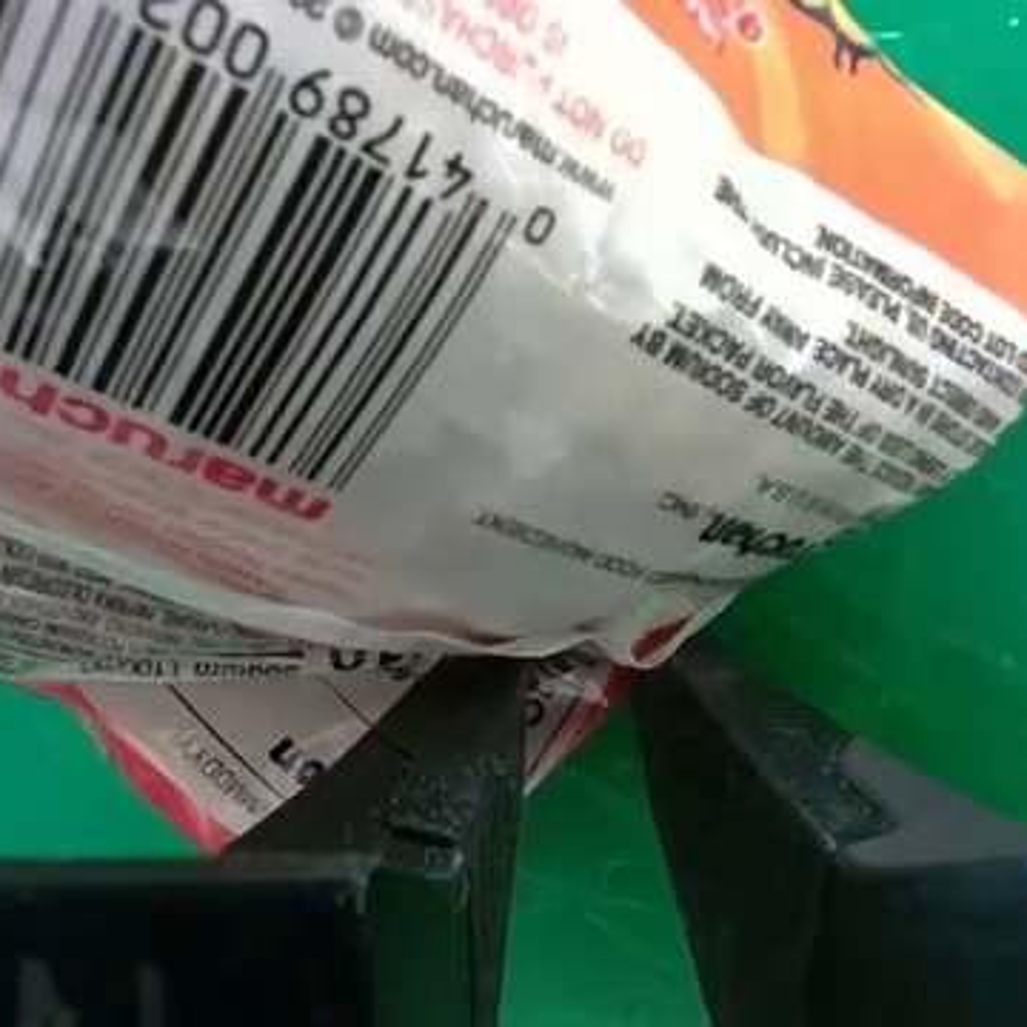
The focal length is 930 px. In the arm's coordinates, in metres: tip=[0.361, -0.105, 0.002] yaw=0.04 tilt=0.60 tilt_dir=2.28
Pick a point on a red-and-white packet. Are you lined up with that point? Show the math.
Red-and-white packet: pixel (275, 748)
Spot straight below the gripper: (597, 671)
Error right in the image ≈ -0.026 m
Error up in the image ≈ -0.006 m
Image right, in the arm's axes = (cos(yaw), sin(yaw)) = (cos(0.04), sin(0.04)) = (0.999, 0.040)
Image up, in the arm's axes = (-sin(yaw), cos(yaw)) = (-0.040, 0.999)
Move = error right × image right + error up × image up = -0.026 × (0.999, 0.040) + (-0.006) × (-0.040, 0.999) = (-0.026, -0.007) m
Goal = tip + move = (0.361, -0.105) + (-0.026, -0.007) = (0.335, -0.112) m
Distance to move = √((-0.026)² + (-0.007)²) = 0.027 m
Lined up (within 0.02 m)? 0.027 ≥ 0.02, so no
